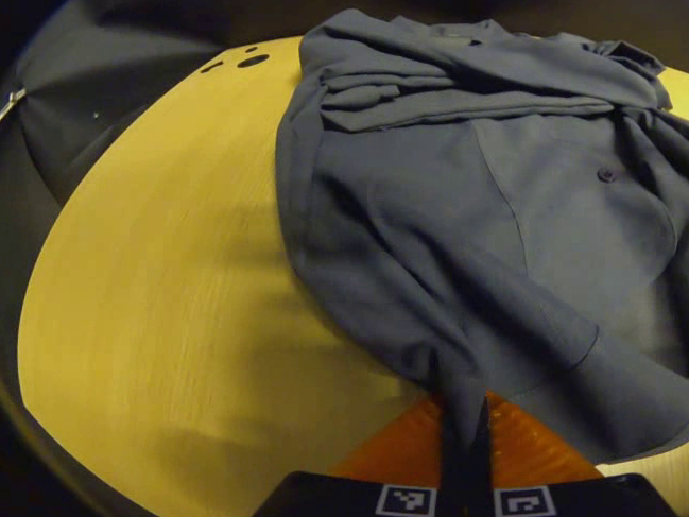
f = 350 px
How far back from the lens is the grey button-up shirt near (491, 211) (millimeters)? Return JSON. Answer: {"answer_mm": 187}
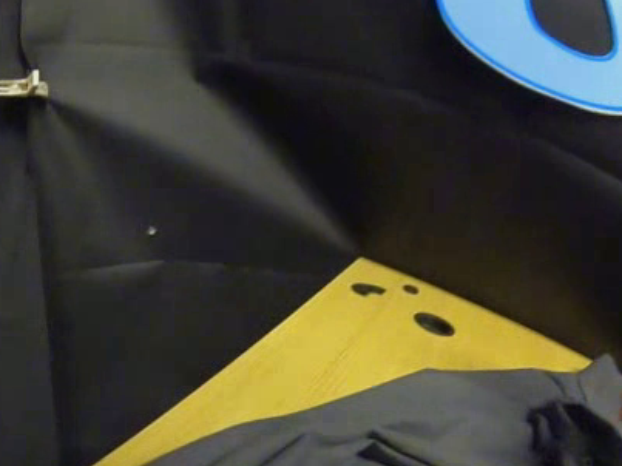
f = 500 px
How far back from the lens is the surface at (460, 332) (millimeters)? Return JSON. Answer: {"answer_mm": 598}
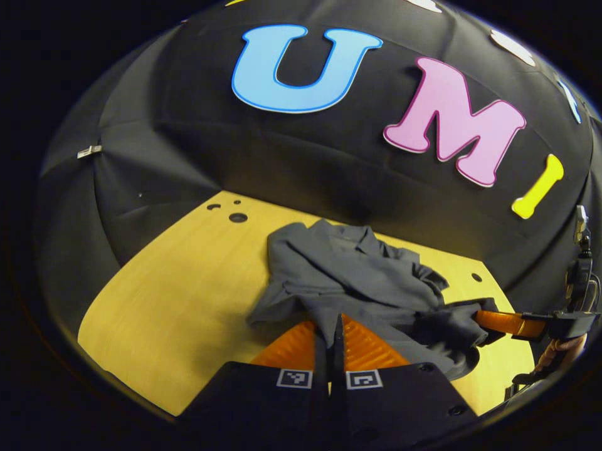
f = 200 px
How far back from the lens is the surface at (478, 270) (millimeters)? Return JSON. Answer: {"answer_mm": 518}
